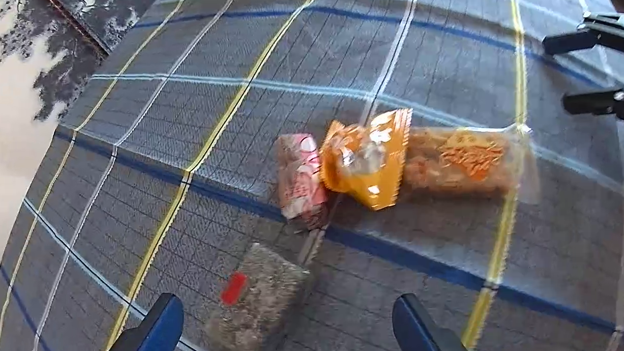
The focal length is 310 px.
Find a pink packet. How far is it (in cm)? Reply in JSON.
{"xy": [300, 183], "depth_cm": 16.9}
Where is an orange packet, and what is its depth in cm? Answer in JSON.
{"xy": [366, 161], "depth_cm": 15.6}
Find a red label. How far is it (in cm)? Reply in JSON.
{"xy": [234, 289], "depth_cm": 16.4}
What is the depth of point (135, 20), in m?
0.513
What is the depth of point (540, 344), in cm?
12.5
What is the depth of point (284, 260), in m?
0.163
